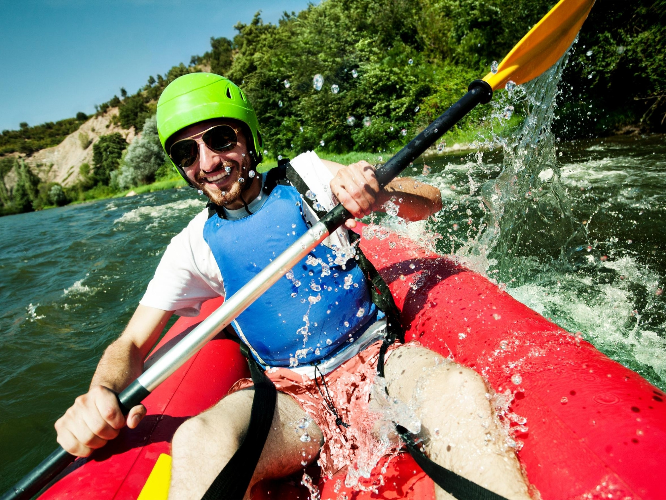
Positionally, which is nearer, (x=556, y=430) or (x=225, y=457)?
(x=556, y=430)

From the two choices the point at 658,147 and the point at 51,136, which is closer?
the point at 658,147

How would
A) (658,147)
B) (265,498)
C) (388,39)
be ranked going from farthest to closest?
(388,39)
(658,147)
(265,498)

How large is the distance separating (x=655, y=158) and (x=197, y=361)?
8.49 metres

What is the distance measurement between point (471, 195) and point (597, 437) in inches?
235

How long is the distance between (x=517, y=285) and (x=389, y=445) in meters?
2.40

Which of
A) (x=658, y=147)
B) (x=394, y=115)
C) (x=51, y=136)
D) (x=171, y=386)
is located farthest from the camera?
(x=51, y=136)

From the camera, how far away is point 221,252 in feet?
6.04

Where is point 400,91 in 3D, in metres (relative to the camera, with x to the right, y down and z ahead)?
(2.52, -5.94, 14.81)

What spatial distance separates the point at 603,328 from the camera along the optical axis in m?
2.74

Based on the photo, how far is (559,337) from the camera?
4.58 ft

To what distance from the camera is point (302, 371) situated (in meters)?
1.76

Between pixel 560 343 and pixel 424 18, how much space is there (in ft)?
59.7

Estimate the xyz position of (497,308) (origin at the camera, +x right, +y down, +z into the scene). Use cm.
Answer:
(70, 25, 168)

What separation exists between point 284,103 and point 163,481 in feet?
66.8

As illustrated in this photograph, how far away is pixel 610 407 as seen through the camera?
3.35 feet

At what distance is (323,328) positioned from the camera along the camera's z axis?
172 cm

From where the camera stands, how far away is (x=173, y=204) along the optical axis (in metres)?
13.3

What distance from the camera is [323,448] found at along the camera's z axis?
5.59ft

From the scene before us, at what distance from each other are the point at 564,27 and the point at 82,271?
7.21m

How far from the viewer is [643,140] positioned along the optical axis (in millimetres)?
9023

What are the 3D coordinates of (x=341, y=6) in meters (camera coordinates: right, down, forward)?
(0.41, -11.48, 18.67)

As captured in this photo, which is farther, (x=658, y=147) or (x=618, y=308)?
(x=658, y=147)
